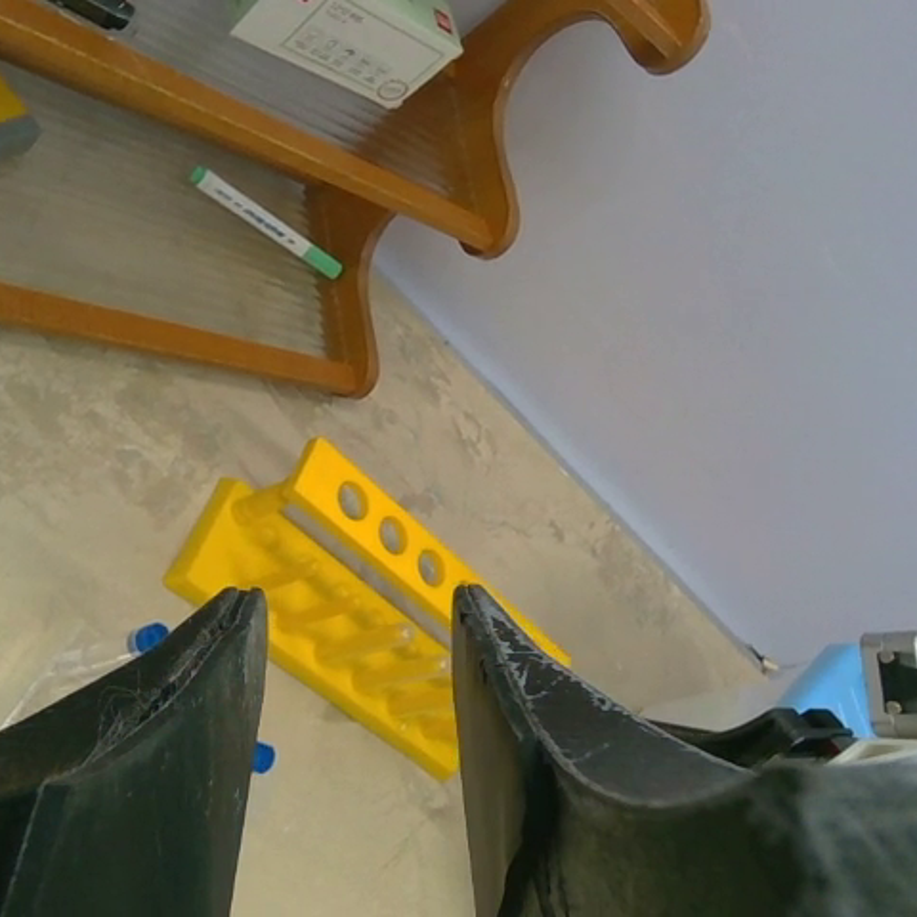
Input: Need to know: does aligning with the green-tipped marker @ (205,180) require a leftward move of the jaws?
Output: Yes.
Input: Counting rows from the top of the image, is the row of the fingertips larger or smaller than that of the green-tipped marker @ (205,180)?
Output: Larger.
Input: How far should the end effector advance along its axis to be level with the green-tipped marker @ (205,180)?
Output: Roughly 16in.
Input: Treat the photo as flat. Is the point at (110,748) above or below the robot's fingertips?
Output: Below.
